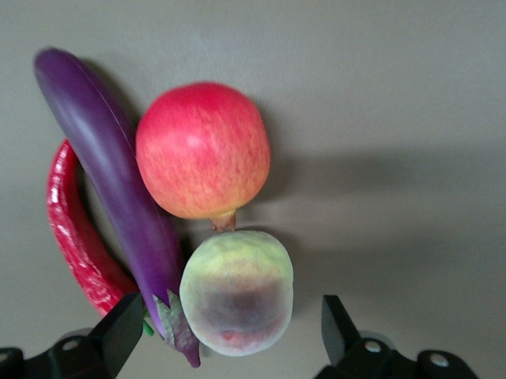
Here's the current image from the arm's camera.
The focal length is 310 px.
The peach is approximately 3 in in width.
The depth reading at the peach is 7 in.
